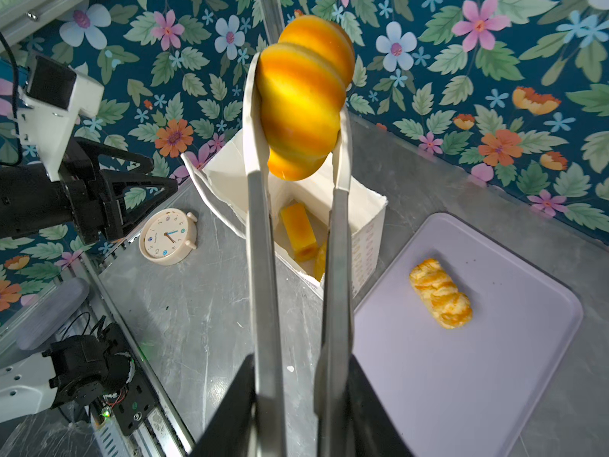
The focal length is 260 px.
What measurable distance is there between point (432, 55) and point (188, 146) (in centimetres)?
60.8

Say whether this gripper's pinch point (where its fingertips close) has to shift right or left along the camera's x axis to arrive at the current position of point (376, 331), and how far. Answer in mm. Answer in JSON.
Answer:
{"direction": "right", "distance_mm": 132}

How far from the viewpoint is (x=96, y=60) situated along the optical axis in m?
0.463

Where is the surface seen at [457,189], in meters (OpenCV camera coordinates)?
(0.327, -0.078, 0.557)

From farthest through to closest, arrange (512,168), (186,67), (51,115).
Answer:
1. (186,67)
2. (512,168)
3. (51,115)

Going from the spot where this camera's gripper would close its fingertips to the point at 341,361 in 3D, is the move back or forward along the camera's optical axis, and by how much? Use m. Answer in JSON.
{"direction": "back", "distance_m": 0.026}

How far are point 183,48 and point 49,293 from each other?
637mm

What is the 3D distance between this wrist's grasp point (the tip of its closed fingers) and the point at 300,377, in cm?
41.8

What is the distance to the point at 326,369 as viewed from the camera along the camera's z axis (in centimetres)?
6.9

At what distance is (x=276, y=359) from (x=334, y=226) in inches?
1.63

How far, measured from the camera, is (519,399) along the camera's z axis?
15.83 inches

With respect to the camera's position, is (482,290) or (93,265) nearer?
(482,290)

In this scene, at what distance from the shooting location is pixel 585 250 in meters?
0.472

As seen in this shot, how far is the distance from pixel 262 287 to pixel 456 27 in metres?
0.528

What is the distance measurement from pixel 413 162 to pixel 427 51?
211 millimetres

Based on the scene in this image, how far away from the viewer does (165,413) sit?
18.84 inches

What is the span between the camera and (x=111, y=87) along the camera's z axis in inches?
19.85

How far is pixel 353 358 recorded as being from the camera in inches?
2.91

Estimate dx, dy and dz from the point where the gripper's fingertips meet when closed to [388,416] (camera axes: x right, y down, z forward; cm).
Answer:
(2.2, -0.8, -3.6)

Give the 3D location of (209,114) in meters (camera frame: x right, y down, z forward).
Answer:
(-0.263, -0.297, 0.695)

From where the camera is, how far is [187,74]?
1.960 ft

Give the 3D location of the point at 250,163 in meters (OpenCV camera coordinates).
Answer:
(-0.020, -0.023, 0.095)

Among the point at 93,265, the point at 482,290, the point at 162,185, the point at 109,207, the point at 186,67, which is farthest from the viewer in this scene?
the point at 93,265

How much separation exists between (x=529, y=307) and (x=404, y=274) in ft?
0.661

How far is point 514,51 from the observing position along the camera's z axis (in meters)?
0.382

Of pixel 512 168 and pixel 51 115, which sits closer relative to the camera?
pixel 51 115

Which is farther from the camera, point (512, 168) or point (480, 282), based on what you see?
point (512, 168)
